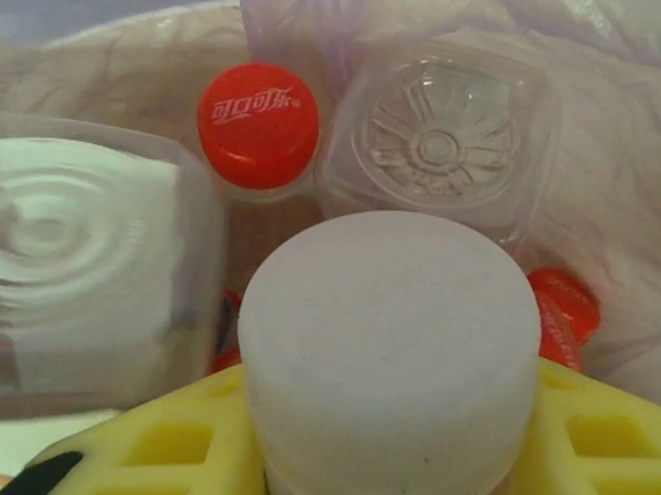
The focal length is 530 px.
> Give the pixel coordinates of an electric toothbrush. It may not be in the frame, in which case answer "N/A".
N/A
> can u tell if the red-capped bottle at (258, 123) is left or right of gripper
Answer in a sentence. It may not be in the frame, in which case answer "N/A".
It's left for the red-capped bottle at (258, 123).
